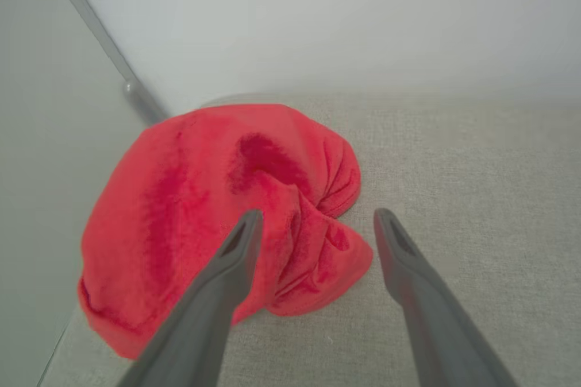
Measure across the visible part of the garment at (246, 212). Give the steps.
Physical size ~ 18.5 cm
Edges: (82, 256), (360, 182)
Size in the image = sqrt((360 - 82)**2 + (256 - 182)**2) = 288 px
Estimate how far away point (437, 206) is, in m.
0.230
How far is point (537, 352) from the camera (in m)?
0.167
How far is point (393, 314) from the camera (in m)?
0.186
